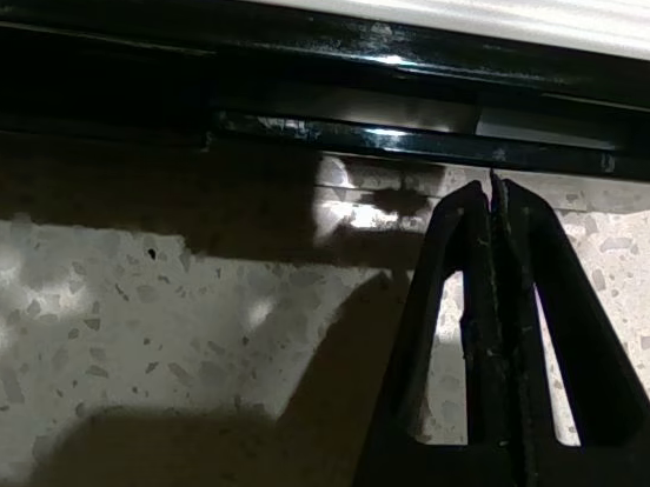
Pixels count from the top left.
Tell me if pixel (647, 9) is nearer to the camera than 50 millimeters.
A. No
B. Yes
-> A
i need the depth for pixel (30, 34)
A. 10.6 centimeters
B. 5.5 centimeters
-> A
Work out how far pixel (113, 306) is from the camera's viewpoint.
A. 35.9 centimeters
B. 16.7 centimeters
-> B
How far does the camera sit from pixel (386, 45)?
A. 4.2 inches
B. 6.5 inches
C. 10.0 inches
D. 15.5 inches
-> A
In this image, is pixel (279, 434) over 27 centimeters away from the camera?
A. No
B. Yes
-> A
